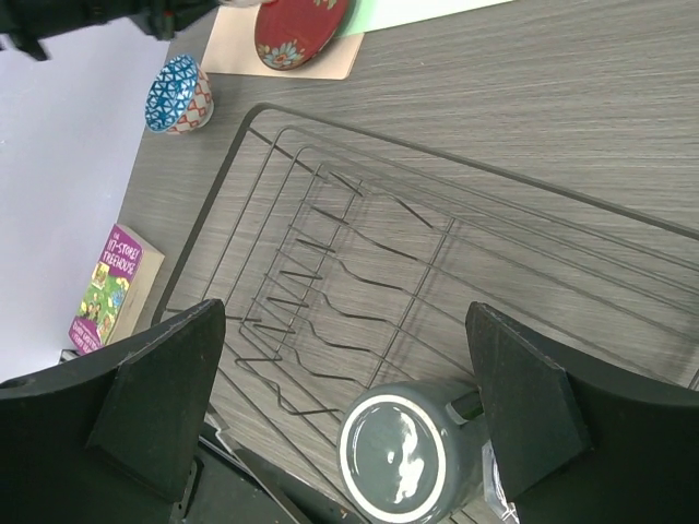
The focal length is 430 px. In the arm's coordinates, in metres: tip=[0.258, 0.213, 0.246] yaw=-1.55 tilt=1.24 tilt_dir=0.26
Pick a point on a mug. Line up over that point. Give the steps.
Mug: pixel (413, 436)
Spot straight below the gripper: (514, 356)
Error right in the picture ~ -0.033 m
Error up in the picture ~ -0.051 m
Picture right, in the arm's axes = (cos(yaw), sin(yaw)) = (cos(-1.55), sin(-1.55)) = (0.021, -1.000)
Picture up, in the arm's axes = (-sin(yaw), cos(yaw)) = (1.000, 0.021)
Move = error right * picture right + error up * picture up = -0.033 * (0.021, -1.000) + (-0.051) * (1.000, 0.021) = (-0.052, 0.032) m
New position = tip + move = (0.258, 0.213) + (-0.052, 0.032) = (0.206, 0.245) m
Length of the move = sqrt((-0.052)**2 + 0.032**2) = 0.061 m
Lined up before the move (within 0.02 m)? 0.061 >= 0.02, so no
